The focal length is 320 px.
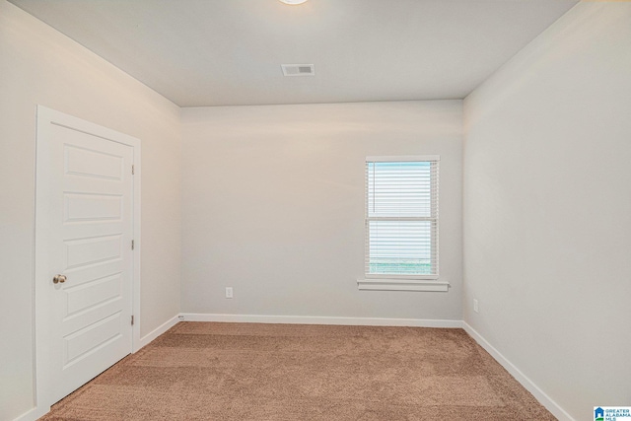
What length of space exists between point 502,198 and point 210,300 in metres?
3.43

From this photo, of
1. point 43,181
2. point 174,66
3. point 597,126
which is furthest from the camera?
point 174,66

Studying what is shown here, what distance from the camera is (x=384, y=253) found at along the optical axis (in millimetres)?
3836

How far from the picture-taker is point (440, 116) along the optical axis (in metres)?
3.76

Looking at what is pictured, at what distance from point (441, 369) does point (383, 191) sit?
1.95 meters

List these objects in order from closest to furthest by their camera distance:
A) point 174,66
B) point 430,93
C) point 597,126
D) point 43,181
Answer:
point 597,126 < point 43,181 < point 174,66 < point 430,93

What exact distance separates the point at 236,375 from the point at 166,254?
170 centimetres

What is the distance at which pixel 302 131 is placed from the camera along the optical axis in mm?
3893

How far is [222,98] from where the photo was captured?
3664mm

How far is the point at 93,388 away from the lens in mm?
2490

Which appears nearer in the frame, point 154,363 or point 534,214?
point 534,214

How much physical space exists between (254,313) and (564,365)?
3.04 meters

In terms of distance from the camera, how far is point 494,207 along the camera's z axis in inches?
117

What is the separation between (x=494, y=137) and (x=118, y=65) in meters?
3.49

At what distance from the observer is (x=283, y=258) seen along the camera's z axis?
3922mm

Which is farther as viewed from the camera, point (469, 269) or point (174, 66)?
point (469, 269)

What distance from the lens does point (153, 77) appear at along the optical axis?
3068 millimetres

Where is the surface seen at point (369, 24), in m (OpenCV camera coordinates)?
(0.37, -1.27, 2.17)

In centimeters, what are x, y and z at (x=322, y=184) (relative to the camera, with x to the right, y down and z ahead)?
(9, -31, 387)

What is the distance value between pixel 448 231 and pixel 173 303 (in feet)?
11.2

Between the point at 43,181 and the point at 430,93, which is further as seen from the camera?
the point at 430,93

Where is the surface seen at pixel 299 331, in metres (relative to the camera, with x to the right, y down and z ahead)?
(-0.19, 1.39, 3.63)

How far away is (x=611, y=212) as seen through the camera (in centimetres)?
173
